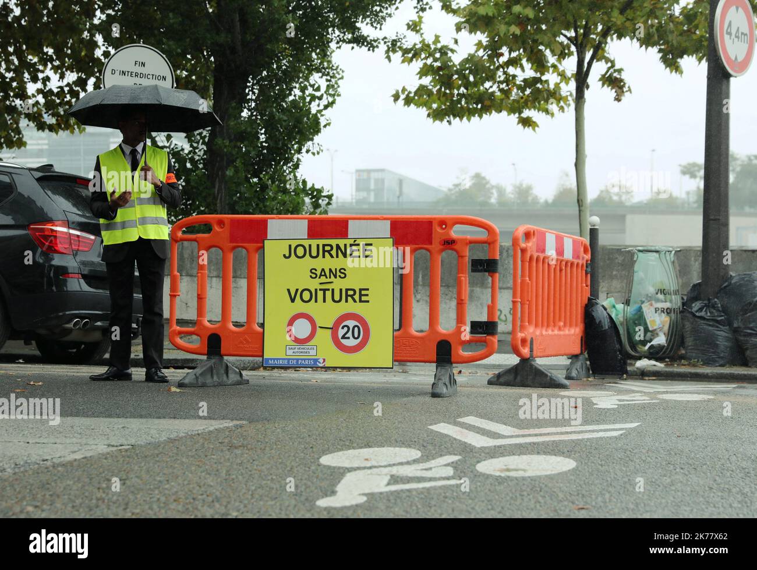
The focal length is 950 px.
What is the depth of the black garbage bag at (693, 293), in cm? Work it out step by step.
Edges: (699, 280), (686, 307)
Real span ~ 33.2 cm
Span in pixels = sqrt((699 - 686)**2 + (307 - 280)**2) = 30 px
Depth = focal length * real span / span in pixels = 950 * 33.2 / 30 = 1051.3 cm
